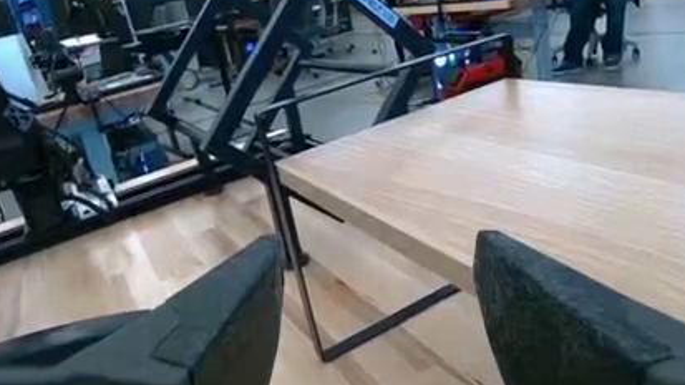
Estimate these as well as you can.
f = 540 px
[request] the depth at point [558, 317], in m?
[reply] It's roughly 0.077 m from the lens.
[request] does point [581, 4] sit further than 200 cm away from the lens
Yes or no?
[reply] yes
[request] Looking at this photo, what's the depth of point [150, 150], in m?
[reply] I'd estimate 2.243 m.
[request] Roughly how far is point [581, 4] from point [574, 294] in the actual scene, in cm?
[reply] Somewhere around 347.9 cm.
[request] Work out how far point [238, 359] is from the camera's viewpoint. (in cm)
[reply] That's 7.3 cm.
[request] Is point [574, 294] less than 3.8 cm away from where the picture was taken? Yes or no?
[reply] no
